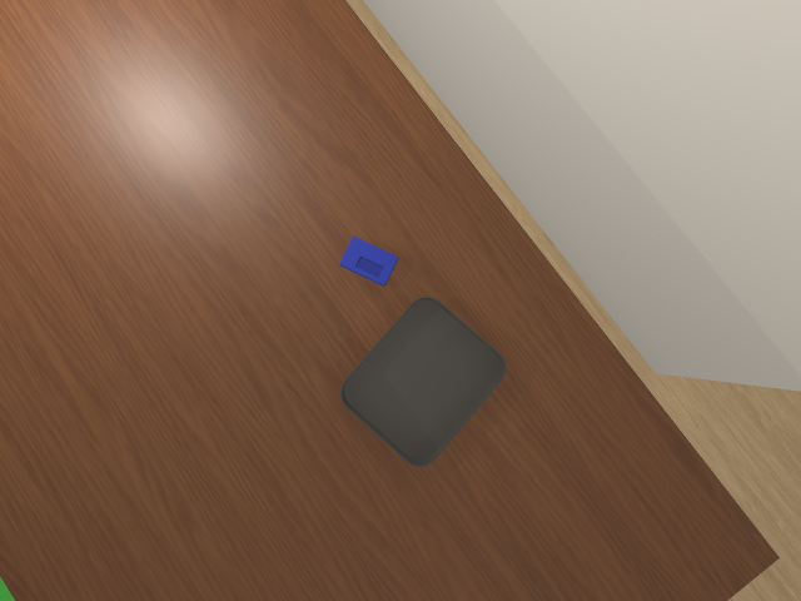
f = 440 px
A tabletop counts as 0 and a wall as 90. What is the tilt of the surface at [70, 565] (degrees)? 0°
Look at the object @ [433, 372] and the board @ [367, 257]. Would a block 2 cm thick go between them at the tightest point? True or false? true
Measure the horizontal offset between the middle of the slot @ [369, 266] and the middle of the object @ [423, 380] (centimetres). 16 cm
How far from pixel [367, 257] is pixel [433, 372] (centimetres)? 17 cm
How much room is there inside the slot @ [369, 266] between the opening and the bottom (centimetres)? 1 cm
